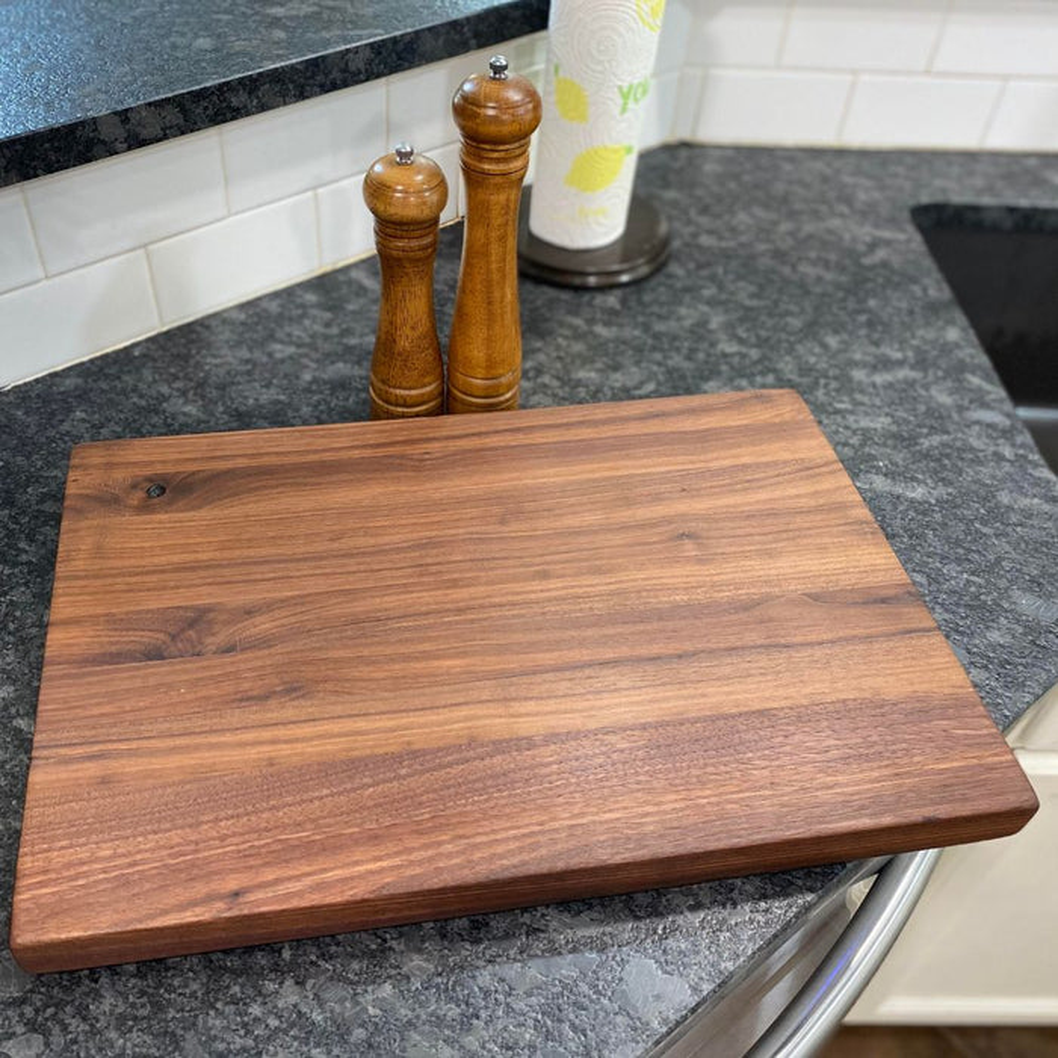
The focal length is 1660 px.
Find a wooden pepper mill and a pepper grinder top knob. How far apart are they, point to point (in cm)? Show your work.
Wooden pepper mill: at (490, 238), depth: about 115.4 cm
Pepper grinder top knob: at (496, 106), depth: about 108.8 cm
Offset in the image plane: about 7.5 cm
Depth offset = 115.4 - 108.8 = 6.6 cm
Total distance = sqrt(offset in the image plane^2 + depth offset^2) = sqrt(7.5^2 + 6.6^2) = 10.0 cm
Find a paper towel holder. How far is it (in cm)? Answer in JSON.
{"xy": [602, 259], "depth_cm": 145.3}
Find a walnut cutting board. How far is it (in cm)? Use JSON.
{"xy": [479, 677], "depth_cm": 102.9}
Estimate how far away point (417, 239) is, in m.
1.117
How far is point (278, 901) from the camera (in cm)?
93.0
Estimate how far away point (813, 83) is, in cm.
163.7
